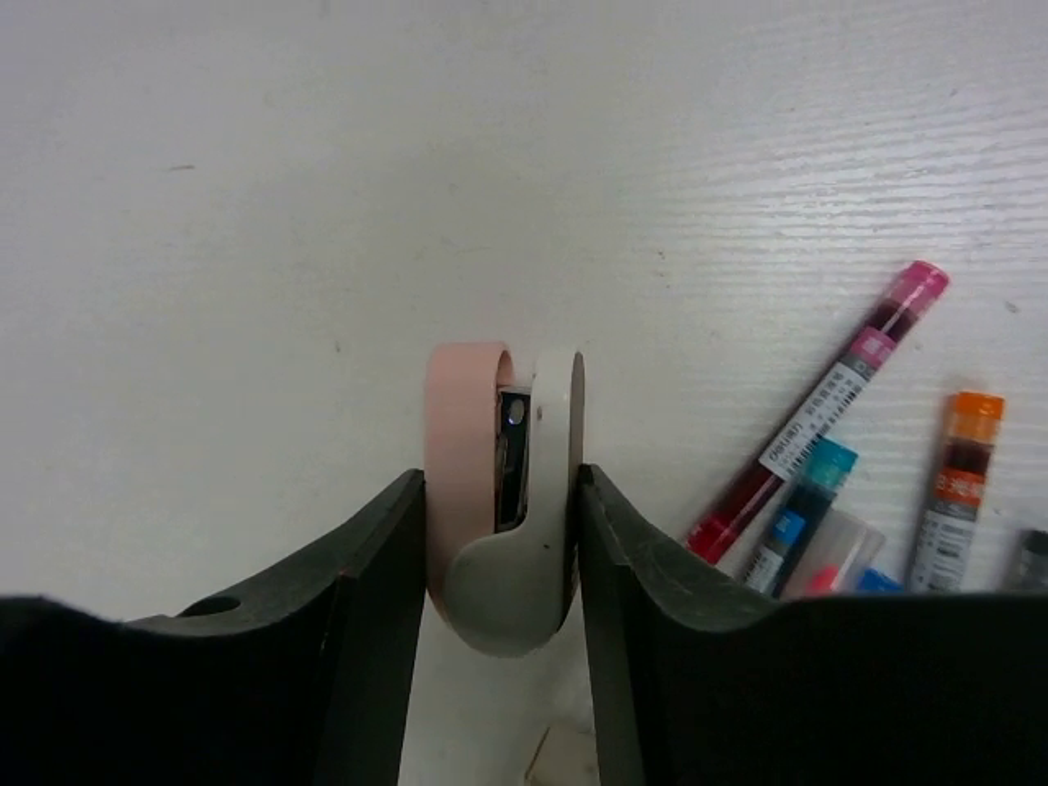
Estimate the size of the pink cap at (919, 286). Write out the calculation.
Physical size ≈ 1.1 cm
Edges: (906, 306), (933, 265)
Size in the image = √((933 − 906)² + (306 − 265)²) = 49 px
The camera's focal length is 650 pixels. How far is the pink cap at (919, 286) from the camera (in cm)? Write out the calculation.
Depth = focal length × physical size ÷ size in the image = 650 × 1.1 ÷ 49 = 14.6 cm
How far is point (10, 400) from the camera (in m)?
0.217
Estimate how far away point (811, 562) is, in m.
0.152
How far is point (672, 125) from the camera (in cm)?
16.1
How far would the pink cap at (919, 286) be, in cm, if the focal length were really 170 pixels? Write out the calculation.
Depth = focal length × physical size ÷ size in the image = 170 × 1.1 ÷ 49 = 3.8 cm
